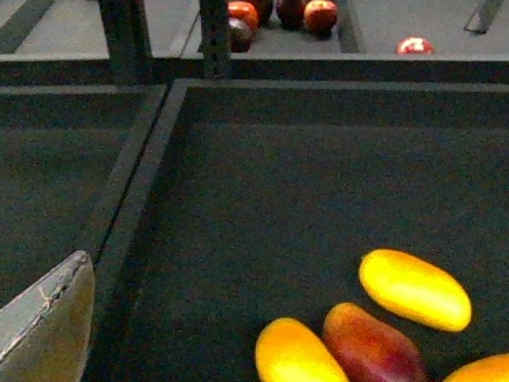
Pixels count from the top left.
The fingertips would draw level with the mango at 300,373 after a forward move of 25 centimetres.
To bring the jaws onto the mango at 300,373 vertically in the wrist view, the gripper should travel 34 centimetres down.
